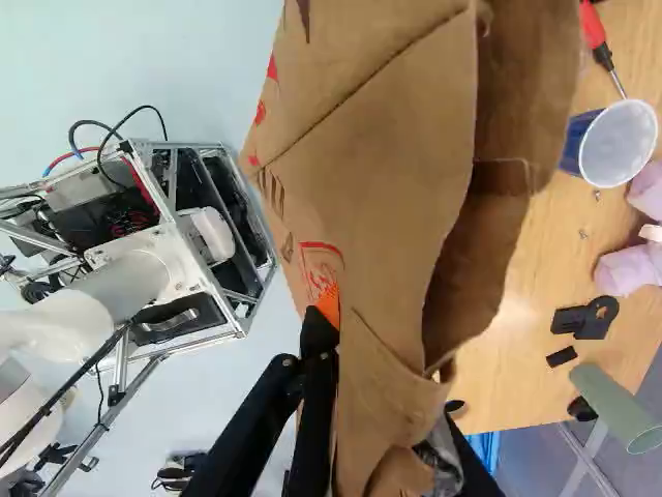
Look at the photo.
how far away is the point at (88,71) from the point at (80,353)
Answer in mm. Roughly is fine. Use a full sentence.
=> A string stretched from the point at (80,353) to the point at (88,71) would measure 1080 mm.
How much is the distance from the point at (613,255) to the point at (387,458), in mm? Roughly is fine. Use a full sentence.
=> Taking depth into account, the point at (613,255) and the point at (387,458) are 590 mm apart.
Quick one: depth of the point at (613,255), in mm? Roughly is fine. Use a full sentence.
=> The distance between the camera and the point at (613,255) comes out to 426 mm.
Determine whether the point at (387,458) is located at a distance greater than 47 mm from the camera. Answer yes or no.
=> Yes.
I'd like the distance from the camera to the point at (88,71). Answer in mm. Roughly is fine. Use a full sentence.
=> The range from the camera to the point at (88,71) is 861 mm.
How far is the point at (80,353) from where the picture was taken, in mm? Roughly is fine. Use a full sentence.
=> Seen from the camera, the point at (80,353) lies at a depth of 399 mm.
